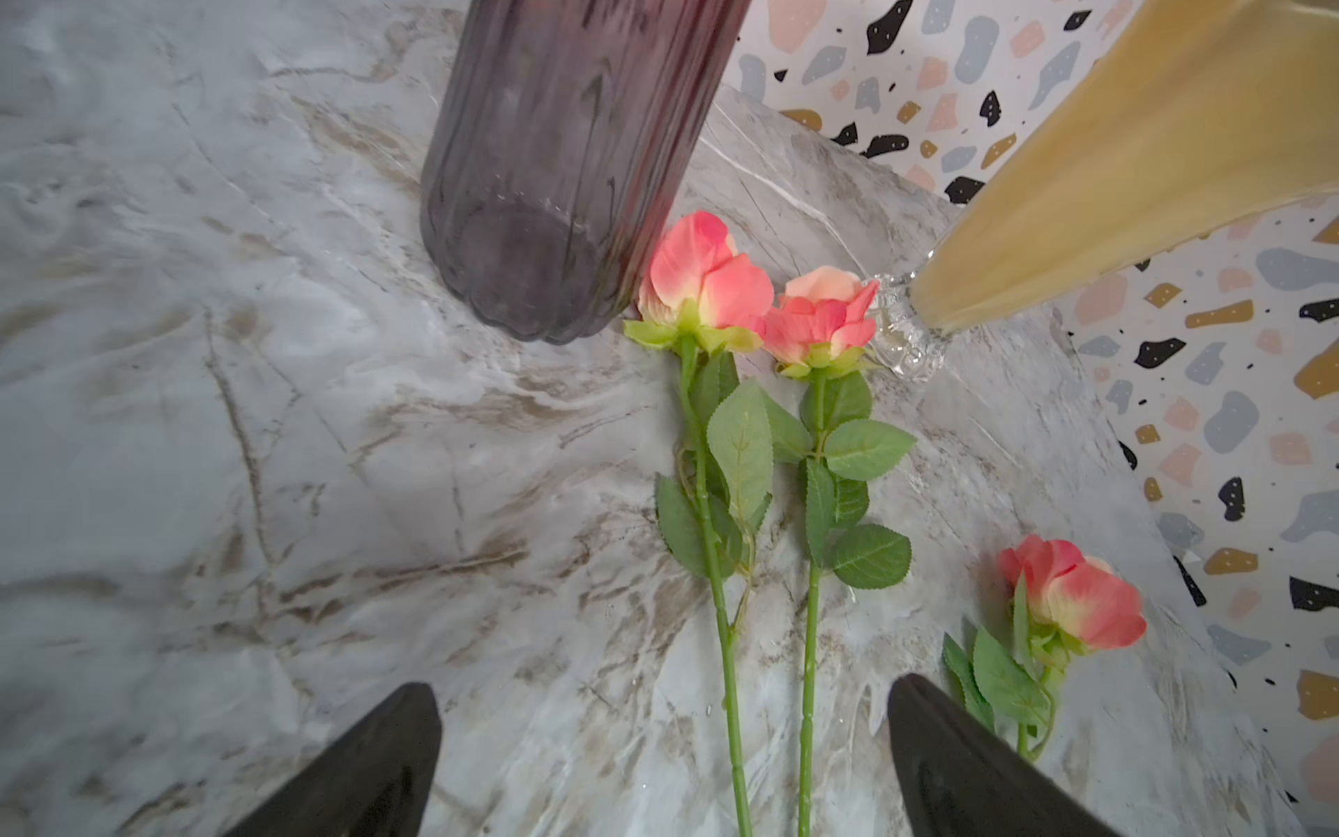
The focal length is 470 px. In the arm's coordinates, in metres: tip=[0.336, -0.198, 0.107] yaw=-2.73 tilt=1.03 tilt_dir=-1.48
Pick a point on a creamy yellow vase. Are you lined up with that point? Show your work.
Creamy yellow vase: pixel (1161, 174)
Spot straight below the gripper: (537, 699)
Error right in the image ≈ 0.230 m
Error up in the image ≈ 0.209 m
Image right, in the arm's axes = (cos(yaw), sin(yaw)) = (cos(-2.73), sin(-2.73)) = (-0.916, -0.400)
Image up, in the arm's axes = (-sin(yaw), cos(yaw)) = (0.400, -0.916)
Move = error right × image right + error up × image up = 0.230 × (-0.916, -0.400) + 0.209 × (0.400, -0.916) = (-0.127, -0.283) m
Target = tip + move = (0.336, -0.198) + (-0.127, -0.283) = (0.209, -0.481) m
Length of the move = √((-0.127)² + (-0.283)²) = 0.310 m
Lined up (within 0.02 m)? 0.310 ≥ 0.02, so no
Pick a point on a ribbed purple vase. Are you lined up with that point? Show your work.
Ribbed purple vase: pixel (565, 181)
Spot straight below the gripper: (537, 699)
Error right in the image ≈ -0.030 m, after correcting for the viewing angle (in raw pixels, the point is right of the landing spot)
Error up in the image ≈ 0.145 m
Image right, in the arm's axes = (cos(yaw), sin(yaw)) = (cos(-2.73), sin(-2.73)) = (-0.916, -0.400)
Image up, in the arm's axes = (-sin(yaw), cos(yaw)) = (0.400, -0.916)
Move = error right × image right + error up × image up = -0.030 × (-0.916, -0.400) + 0.145 × (0.400, -0.916) = (0.085, -0.121) m
Target = tip + move = (0.336, -0.198) + (0.085, -0.121) = (0.421, -0.319) m
Length of the move = √(0.085² + (-0.121)²) = 0.148 m
Lined up (within 0.02 m)? 0.148 ≥ 0.02, so no
